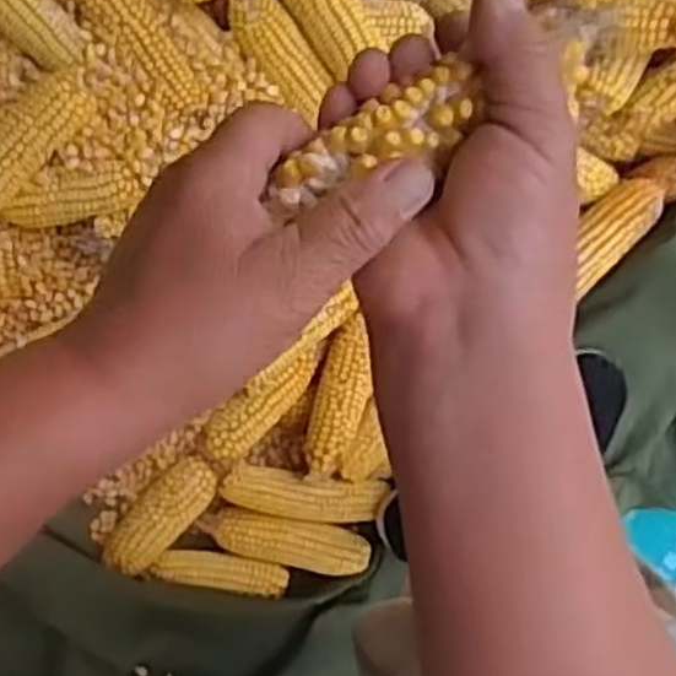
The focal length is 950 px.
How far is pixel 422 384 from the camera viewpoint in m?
0.32

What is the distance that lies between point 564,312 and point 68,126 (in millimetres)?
458

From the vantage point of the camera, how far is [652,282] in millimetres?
875

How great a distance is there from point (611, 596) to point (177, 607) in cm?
56.8

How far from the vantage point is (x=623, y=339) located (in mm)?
884

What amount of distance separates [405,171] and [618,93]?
0.60 meters

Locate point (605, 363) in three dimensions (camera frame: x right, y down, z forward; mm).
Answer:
(216, 22, 858)

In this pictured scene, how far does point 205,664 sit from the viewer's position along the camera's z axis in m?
0.82

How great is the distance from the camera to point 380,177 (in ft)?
1.03

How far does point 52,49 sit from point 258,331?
47.5 cm

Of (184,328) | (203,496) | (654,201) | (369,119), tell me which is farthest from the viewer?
(654,201)

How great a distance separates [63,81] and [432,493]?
1.557 ft

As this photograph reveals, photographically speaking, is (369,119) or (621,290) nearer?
(369,119)

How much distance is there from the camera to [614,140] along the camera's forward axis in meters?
0.90

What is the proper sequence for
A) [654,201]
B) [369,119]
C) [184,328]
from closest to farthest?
1. [184,328]
2. [369,119]
3. [654,201]

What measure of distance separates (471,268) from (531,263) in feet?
0.06

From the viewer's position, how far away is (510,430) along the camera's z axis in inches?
12.43

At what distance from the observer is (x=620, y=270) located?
88.5 cm

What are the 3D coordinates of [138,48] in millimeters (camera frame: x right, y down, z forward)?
(-152, -218, 704)

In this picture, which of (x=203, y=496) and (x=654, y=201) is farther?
(x=654, y=201)

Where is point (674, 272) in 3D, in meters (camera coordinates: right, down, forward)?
(0.271, -0.054, 0.867)

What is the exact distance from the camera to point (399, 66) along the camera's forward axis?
1.154ft

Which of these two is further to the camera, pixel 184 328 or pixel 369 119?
pixel 369 119
